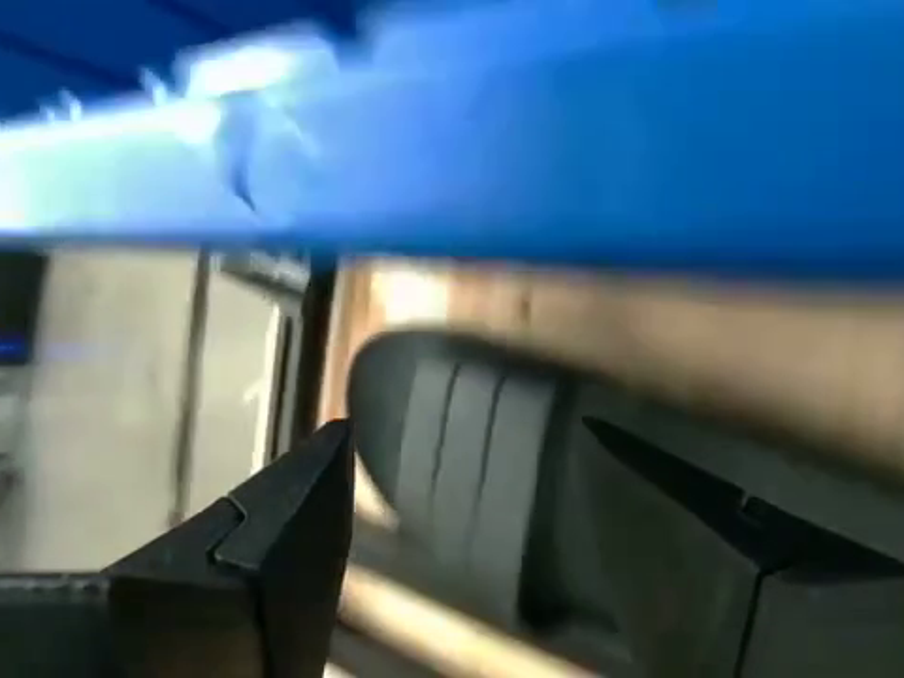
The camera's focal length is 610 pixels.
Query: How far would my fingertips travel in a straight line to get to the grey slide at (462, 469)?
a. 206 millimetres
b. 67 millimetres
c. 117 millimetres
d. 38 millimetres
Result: c
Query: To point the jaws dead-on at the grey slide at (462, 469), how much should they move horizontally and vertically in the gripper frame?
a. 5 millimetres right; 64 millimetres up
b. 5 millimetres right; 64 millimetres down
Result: b
